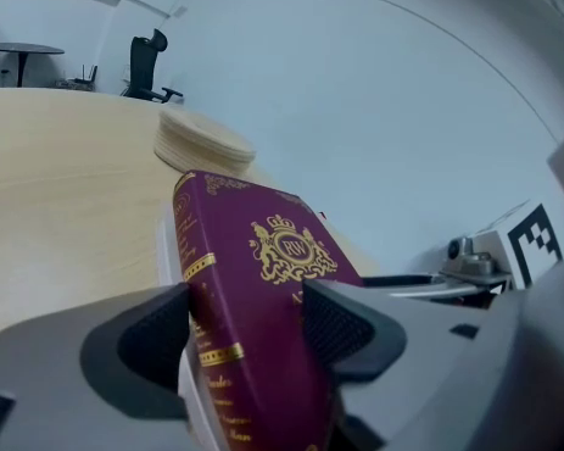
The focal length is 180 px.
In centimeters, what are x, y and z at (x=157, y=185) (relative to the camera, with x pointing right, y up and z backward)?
(-18.7, 5.6, -23.3)

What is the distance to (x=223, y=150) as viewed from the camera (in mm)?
285

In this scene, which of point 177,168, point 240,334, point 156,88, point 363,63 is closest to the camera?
point 240,334

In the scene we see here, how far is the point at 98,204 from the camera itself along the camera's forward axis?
0.148 meters

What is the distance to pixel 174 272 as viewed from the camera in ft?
0.473

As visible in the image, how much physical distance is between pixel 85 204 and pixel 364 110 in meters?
1.401

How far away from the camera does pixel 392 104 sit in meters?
0.973

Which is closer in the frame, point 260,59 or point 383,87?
point 383,87

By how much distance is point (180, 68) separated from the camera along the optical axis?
1.347 metres

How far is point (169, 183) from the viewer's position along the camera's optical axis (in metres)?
0.255

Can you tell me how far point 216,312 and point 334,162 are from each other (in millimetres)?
1298

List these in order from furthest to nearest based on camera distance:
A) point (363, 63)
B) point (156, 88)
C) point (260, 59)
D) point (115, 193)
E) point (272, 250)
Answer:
point (156, 88)
point (260, 59)
point (363, 63)
point (115, 193)
point (272, 250)

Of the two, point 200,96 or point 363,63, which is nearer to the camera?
point 363,63

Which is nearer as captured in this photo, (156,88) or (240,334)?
(240,334)

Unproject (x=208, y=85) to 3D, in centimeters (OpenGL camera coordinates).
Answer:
(-65.2, 131.9, -133.0)

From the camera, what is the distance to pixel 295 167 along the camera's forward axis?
52.67 inches

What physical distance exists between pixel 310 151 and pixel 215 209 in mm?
1287

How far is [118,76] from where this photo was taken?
1.193m

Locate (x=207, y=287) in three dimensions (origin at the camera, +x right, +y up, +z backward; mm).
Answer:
(-44, -39, -106)

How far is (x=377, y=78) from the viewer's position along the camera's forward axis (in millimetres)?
943

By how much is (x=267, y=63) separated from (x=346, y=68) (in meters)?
0.617

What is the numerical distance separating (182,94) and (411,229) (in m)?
2.396

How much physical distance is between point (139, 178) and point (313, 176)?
121.8 centimetres
